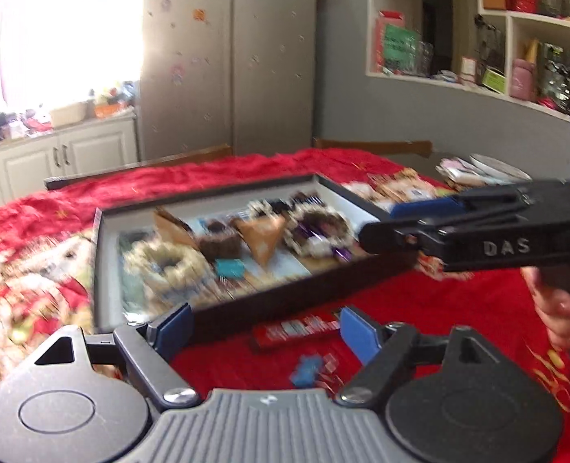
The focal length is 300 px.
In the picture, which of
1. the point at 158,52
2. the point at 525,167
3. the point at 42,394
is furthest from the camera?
the point at 158,52

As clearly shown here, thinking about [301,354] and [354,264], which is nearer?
[301,354]

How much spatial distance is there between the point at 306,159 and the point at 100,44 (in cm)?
186.2

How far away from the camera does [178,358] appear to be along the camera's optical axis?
20.0 cm

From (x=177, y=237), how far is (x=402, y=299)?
22.6 cm

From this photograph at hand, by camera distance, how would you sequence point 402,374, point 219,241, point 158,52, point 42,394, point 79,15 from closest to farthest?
point 42,394 → point 402,374 → point 219,241 → point 158,52 → point 79,15

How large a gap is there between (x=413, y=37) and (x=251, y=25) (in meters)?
0.76

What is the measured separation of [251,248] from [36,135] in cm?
168.0

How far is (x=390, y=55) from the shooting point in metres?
1.13

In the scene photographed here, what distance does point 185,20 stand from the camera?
3.470ft

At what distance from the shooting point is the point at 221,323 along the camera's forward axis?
0.21 metres

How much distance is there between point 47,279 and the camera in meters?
0.26

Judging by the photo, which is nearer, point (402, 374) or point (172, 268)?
point (402, 374)

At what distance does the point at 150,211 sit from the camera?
1.171ft

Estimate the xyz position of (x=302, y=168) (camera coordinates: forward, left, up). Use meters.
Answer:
(0.607, -0.037, 0.128)

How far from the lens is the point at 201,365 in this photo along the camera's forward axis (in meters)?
0.20

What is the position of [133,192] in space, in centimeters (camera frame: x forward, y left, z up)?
(46.1, 25.2, 6.7)

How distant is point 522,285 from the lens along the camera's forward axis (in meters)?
0.28

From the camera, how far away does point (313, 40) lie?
4.617 ft

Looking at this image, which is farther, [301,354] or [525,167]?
[525,167]

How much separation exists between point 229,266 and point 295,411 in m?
0.24

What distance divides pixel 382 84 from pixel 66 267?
137.3cm

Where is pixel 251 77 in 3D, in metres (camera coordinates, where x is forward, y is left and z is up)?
(1.344, 0.156, 0.752)
